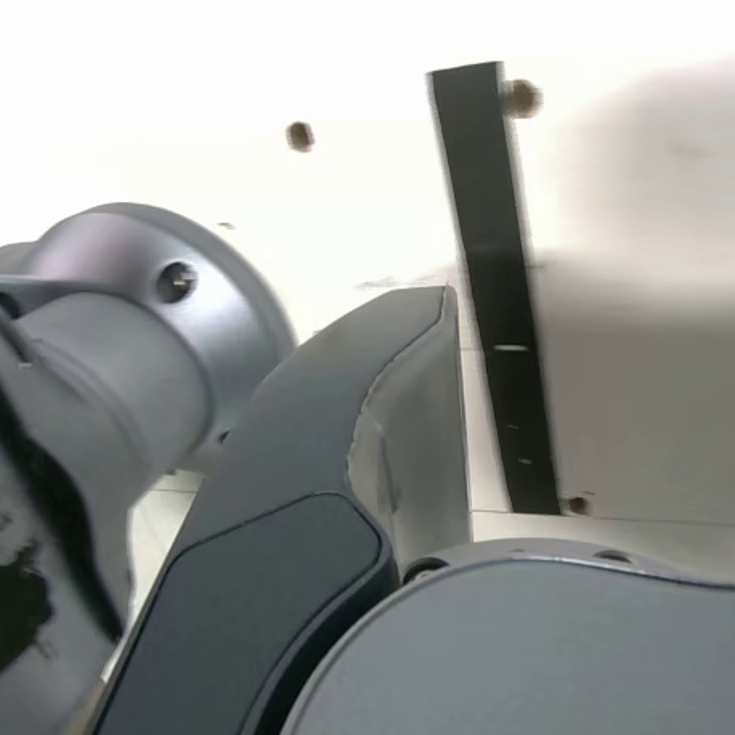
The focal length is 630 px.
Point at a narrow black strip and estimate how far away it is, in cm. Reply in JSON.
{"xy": [466, 93], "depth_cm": 16.0}
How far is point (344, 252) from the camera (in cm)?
19.3
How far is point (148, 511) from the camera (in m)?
0.287
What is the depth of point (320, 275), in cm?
19.9
